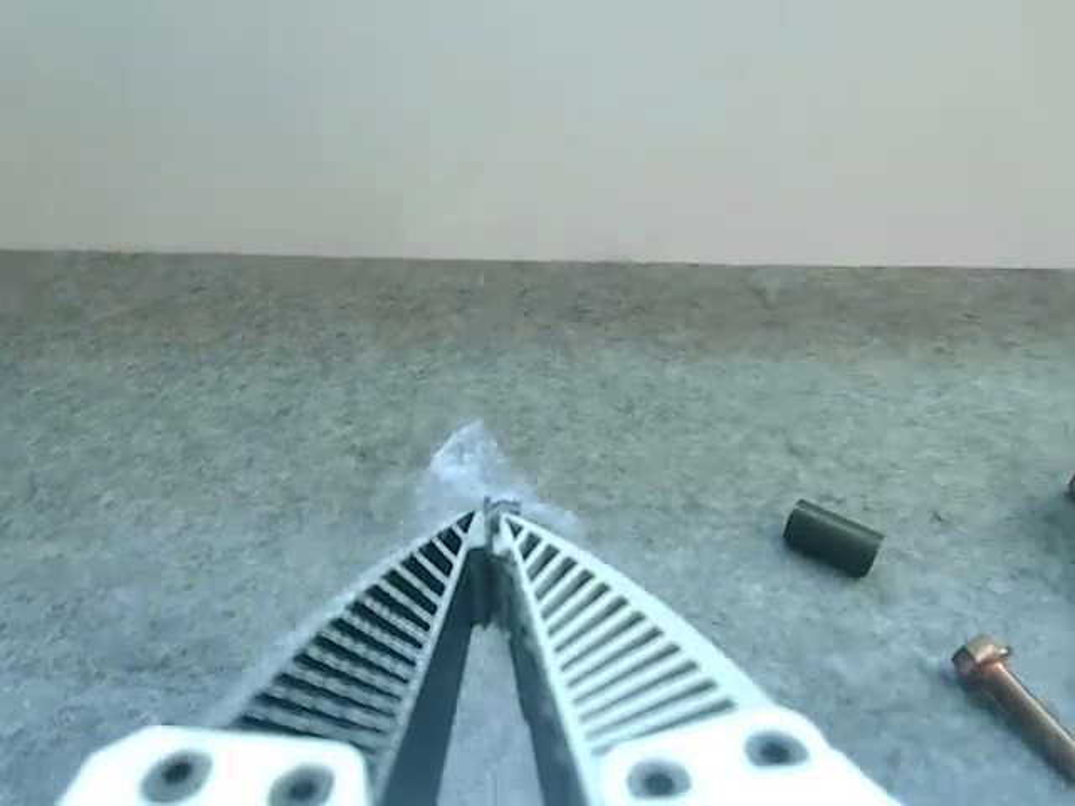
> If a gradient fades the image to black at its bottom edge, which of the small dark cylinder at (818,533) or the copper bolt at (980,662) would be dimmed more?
the copper bolt
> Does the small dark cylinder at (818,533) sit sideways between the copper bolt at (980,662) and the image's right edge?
no
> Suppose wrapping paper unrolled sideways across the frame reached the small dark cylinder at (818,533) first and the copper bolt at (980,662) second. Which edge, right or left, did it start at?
left
